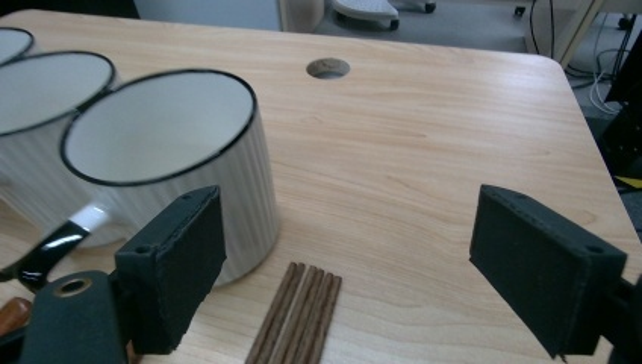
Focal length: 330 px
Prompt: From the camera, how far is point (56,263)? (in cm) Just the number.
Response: 12.0

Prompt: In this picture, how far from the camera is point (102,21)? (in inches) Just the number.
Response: 19.6

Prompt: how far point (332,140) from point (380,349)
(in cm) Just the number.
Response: 17.0

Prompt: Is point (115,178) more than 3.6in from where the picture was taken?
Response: yes

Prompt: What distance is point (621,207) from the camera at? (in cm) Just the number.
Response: 22.6

